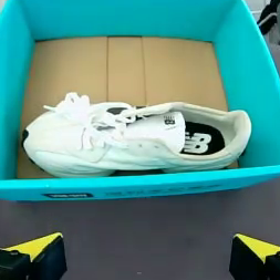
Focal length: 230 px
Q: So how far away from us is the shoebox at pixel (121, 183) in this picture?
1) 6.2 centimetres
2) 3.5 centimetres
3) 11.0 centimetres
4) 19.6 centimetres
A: 4)
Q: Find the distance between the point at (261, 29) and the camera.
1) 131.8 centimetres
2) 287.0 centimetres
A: 1)
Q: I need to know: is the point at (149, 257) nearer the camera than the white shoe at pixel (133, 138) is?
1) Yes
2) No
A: 2)
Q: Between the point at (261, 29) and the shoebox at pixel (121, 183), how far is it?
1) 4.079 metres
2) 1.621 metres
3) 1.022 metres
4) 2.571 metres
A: 2)
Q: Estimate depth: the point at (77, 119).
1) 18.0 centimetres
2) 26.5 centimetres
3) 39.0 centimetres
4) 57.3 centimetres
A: 2)
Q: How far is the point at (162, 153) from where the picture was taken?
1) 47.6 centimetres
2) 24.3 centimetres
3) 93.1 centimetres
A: 2)
